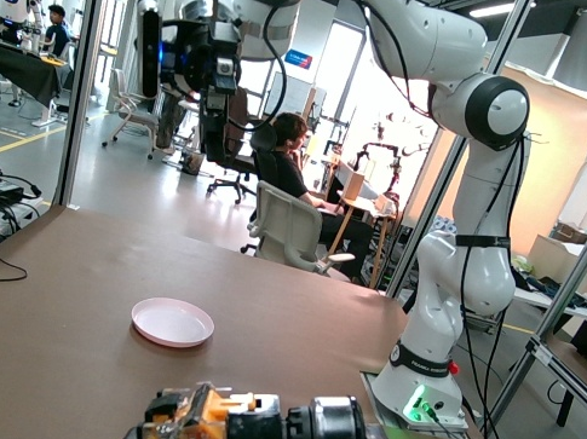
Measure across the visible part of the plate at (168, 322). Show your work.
Physical size: about 18.1 cm
Edge pixels: (132, 317), (213, 327)
Size in the image = sqrt((213 - 132)^2 + (327 - 317)^2) = 82 px
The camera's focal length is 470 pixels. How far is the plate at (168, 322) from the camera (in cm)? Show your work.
Depth = focal length * physical size / size in the image = 470 * 18.1 / 82 = 103.7 cm
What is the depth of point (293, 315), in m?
1.338
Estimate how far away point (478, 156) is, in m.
0.819
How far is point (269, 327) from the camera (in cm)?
122.1
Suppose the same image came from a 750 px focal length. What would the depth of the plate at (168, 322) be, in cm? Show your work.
Depth = focal length * physical size / size in the image = 750 * 18.1 / 82 = 165.5 cm
